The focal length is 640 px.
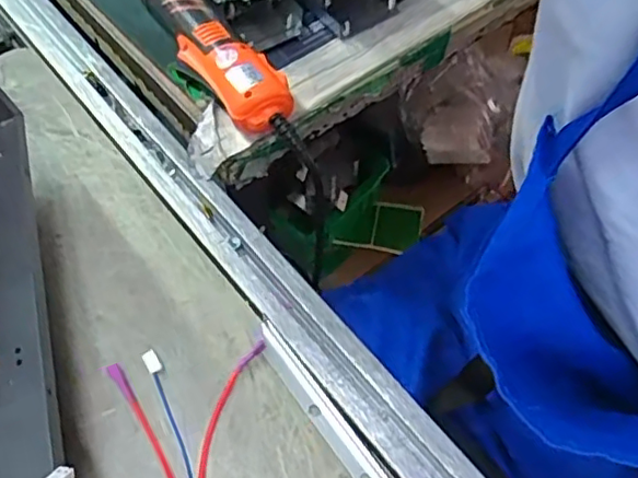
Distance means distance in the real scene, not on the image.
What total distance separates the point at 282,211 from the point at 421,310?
0.340 m

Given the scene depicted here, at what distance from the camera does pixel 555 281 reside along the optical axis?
0.931 ft

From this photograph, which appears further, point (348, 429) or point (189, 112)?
point (189, 112)

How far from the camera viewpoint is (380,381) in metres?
0.421

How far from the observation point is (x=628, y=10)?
0.723 feet

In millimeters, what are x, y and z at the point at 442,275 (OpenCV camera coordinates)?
(101, 30, 547)

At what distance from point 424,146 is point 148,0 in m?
0.490

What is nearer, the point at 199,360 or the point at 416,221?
the point at 199,360

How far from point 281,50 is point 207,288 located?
22.1 centimetres

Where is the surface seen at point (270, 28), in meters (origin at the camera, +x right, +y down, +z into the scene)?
(-0.042, -0.178, 0.561)

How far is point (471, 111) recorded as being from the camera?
0.933 meters

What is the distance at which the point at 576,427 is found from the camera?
0.282 meters

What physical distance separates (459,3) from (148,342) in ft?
1.300

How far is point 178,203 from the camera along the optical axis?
1.640 ft

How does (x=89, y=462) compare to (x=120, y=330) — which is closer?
(x=89, y=462)

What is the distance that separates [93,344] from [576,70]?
1.079ft

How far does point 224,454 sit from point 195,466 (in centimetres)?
2.0

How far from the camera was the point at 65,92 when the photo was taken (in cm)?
55.5

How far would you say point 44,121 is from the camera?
20.88 inches

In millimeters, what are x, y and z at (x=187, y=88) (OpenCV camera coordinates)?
(-105, -120, 515)

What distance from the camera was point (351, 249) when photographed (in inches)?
35.66

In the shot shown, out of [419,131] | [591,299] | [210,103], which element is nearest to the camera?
[591,299]

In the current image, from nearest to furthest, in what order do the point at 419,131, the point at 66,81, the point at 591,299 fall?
1. the point at 591,299
2. the point at 66,81
3. the point at 419,131
